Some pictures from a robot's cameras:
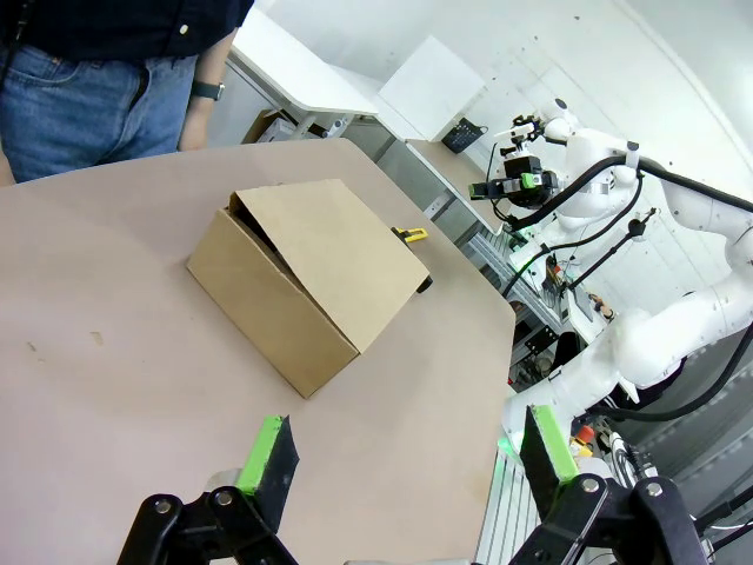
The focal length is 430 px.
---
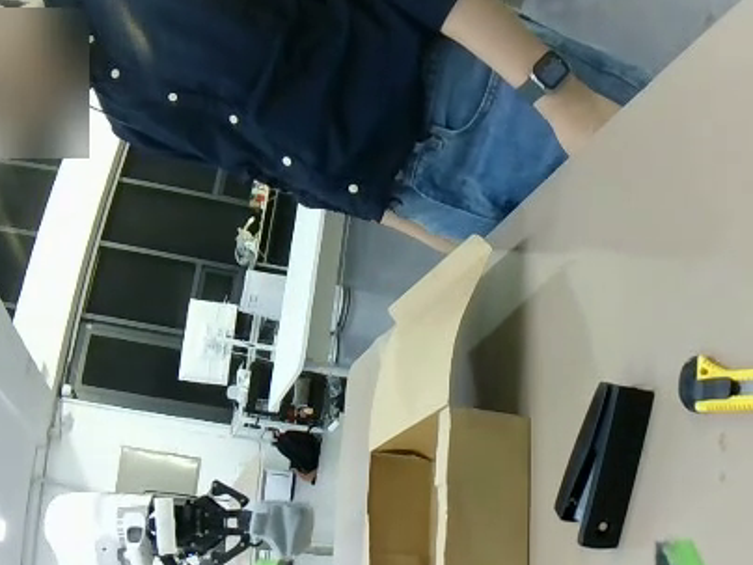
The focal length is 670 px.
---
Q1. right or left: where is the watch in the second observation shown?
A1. right

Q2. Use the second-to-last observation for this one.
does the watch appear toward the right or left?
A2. left

